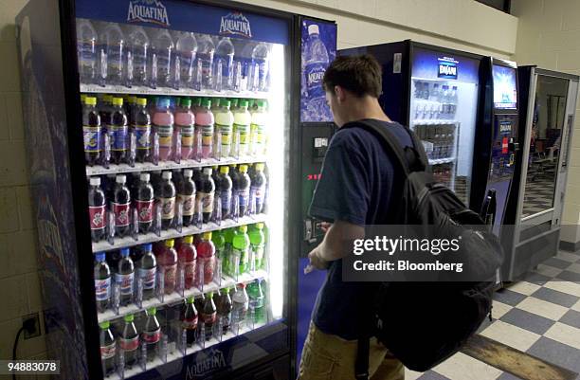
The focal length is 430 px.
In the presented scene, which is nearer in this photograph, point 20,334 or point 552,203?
point 20,334

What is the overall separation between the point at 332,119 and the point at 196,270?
111cm

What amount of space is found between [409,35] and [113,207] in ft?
11.4

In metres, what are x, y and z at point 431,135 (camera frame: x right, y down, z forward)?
(1.10, -0.43, 3.38)

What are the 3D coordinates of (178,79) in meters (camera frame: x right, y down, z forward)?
(-0.53, -0.53, 2.07)

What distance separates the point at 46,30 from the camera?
5.31 ft

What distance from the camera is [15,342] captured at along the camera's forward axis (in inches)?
90.8

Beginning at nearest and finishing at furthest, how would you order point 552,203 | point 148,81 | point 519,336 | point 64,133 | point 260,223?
point 64,133 < point 148,81 < point 260,223 < point 519,336 < point 552,203

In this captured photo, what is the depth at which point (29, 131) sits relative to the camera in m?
2.11

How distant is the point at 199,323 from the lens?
7.61 ft

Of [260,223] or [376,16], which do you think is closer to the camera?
[260,223]

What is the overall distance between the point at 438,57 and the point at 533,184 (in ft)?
6.89

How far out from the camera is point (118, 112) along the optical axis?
190cm

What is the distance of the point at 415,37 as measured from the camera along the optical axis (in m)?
4.41

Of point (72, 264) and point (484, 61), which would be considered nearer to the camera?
point (72, 264)

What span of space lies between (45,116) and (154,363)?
1.22 meters

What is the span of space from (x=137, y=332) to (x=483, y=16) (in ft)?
17.1

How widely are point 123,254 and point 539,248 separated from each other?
4125mm

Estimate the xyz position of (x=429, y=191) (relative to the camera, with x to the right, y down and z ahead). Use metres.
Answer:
(0.51, 0.01, 1.57)

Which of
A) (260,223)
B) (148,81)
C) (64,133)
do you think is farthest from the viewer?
(260,223)

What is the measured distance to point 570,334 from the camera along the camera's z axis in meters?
3.33

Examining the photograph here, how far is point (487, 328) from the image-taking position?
3430 millimetres

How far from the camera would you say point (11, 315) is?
7.50ft
